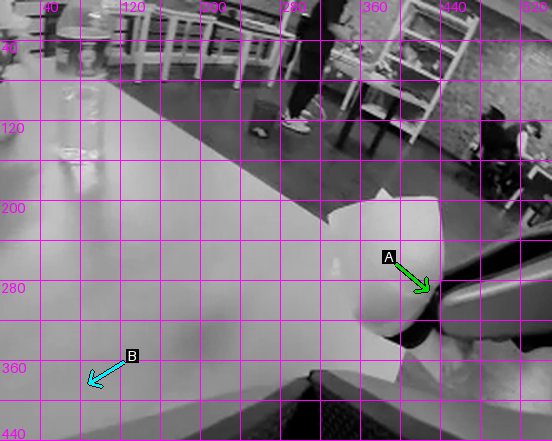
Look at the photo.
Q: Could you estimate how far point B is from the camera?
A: about 17 centimeters
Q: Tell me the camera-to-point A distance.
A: about 13 centimeters
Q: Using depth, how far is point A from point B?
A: about 22 centimeters
